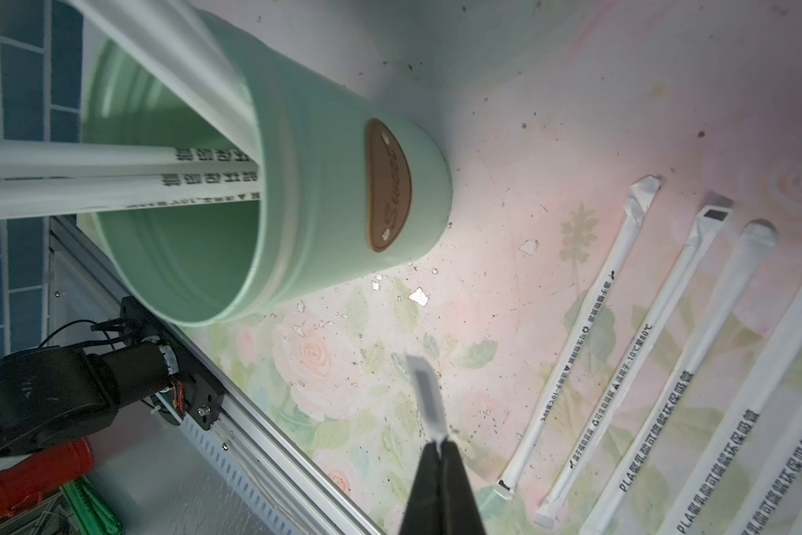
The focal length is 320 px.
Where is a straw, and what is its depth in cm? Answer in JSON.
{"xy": [644, 189], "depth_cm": 18.6}
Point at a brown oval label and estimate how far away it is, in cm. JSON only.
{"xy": [386, 159], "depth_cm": 14.8}
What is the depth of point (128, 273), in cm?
13.3
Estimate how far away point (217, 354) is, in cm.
37.7
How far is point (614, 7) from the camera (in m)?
0.179
